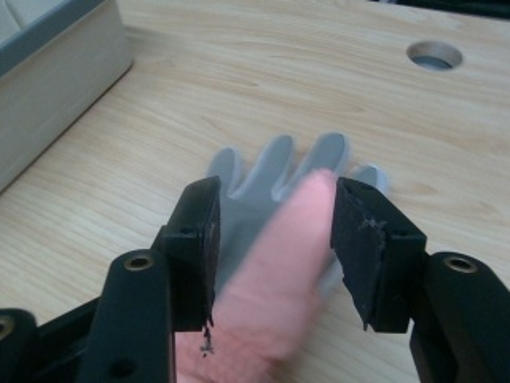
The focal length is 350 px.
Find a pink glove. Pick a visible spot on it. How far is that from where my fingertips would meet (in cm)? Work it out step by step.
Where the fingertips would meet: at (270, 211), depth ≈ 11.2 cm
Pink glove: at (265, 307), depth ≈ 15.9 cm
Forward = object depth − fingertip depth = 15.9 − 11.2 = 4.7 cm
Right of the fingertips ≈ 0.1 cm
Down from the fingertips ≈ 4.7 cm
Total distance = √(forward² + right² + down²) = √(4.7² + 0.1² + 4.7²) = 6.6 cm
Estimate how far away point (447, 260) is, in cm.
6.9
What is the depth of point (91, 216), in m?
0.248
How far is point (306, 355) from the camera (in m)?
0.185
